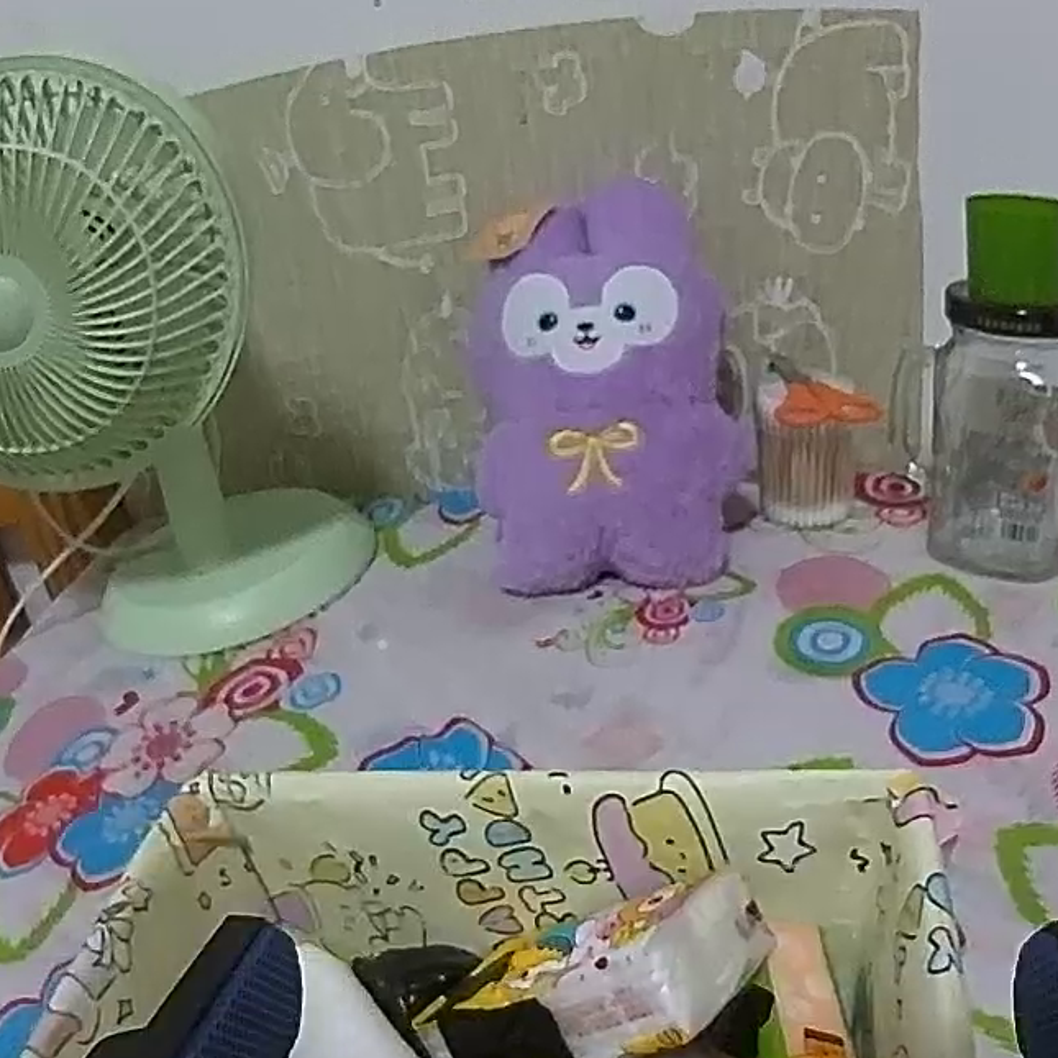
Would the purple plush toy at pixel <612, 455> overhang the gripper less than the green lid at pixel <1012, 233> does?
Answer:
no
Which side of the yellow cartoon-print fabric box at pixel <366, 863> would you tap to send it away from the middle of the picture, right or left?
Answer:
right
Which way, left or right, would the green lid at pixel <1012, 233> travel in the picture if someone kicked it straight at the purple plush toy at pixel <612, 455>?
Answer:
left
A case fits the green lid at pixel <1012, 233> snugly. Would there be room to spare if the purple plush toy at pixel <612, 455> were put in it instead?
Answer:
no
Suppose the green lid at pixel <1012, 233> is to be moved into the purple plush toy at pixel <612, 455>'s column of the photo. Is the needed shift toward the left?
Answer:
yes
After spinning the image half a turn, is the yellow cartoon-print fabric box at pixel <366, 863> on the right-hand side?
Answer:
yes
